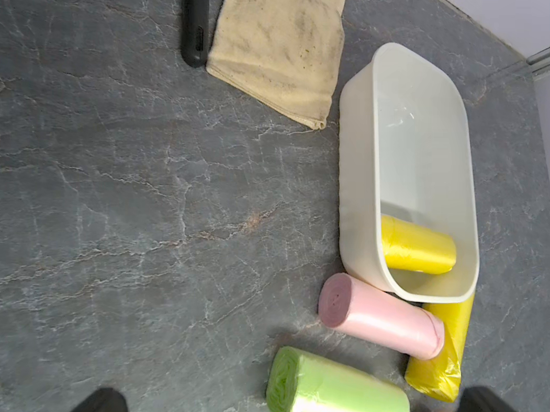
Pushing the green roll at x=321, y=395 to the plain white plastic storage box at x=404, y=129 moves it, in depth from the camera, farther
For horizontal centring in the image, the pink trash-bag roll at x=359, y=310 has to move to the left.
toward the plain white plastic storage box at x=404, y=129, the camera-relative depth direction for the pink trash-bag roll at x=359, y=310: farther
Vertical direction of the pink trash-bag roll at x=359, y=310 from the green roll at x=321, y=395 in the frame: up
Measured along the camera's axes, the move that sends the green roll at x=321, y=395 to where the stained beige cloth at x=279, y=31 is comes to 1.3 inches to the left, 11.9 inches up and 3.3 inches forward.
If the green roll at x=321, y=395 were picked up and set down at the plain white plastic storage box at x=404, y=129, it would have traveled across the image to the right.
